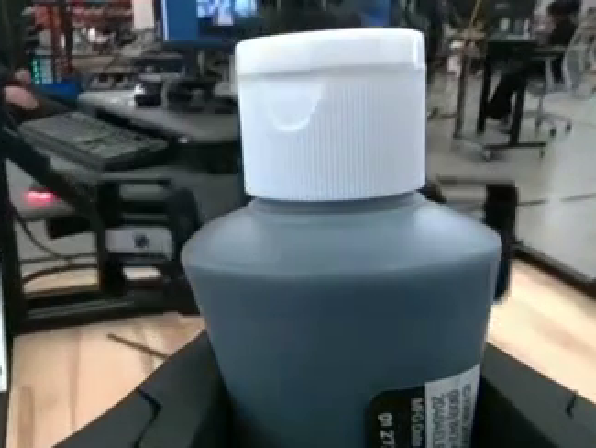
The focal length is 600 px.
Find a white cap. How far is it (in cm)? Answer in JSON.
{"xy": [331, 83], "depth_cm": 7.4}
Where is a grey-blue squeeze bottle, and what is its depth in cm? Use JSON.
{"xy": [343, 272], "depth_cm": 7.2}
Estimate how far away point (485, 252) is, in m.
0.08
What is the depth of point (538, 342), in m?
0.70
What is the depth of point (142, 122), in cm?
122.0
